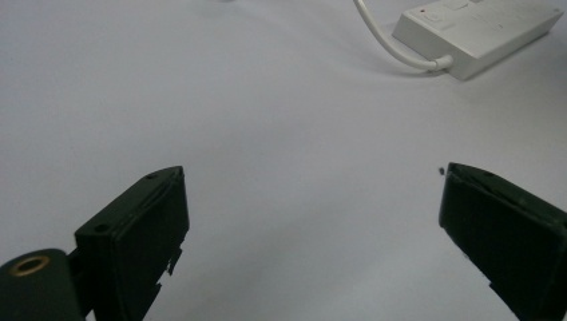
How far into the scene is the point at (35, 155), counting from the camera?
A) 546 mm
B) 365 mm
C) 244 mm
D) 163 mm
D
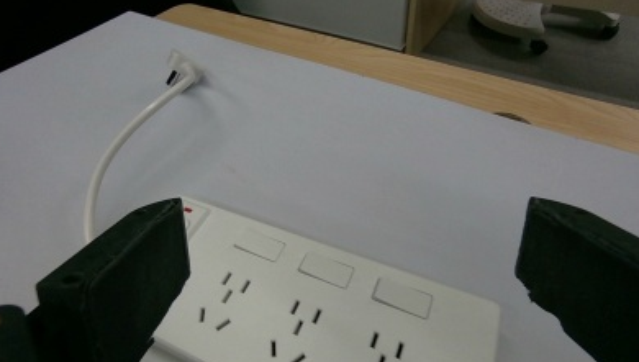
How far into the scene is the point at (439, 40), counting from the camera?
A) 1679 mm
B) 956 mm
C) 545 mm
A
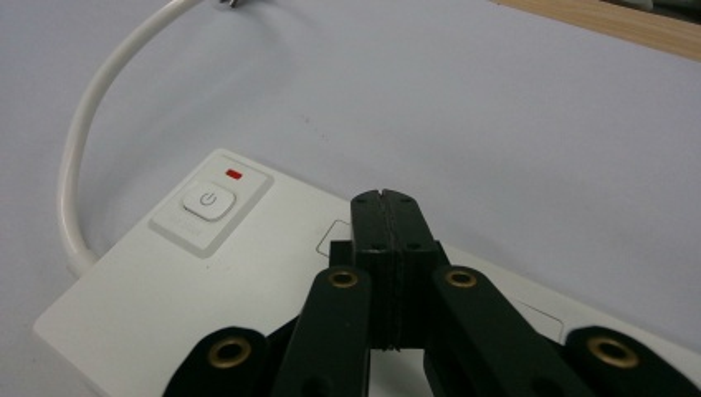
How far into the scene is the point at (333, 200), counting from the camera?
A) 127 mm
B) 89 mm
A
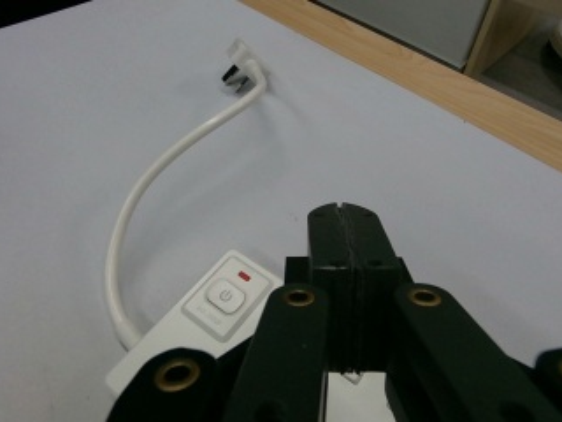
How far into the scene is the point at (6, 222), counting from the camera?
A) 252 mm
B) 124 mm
A
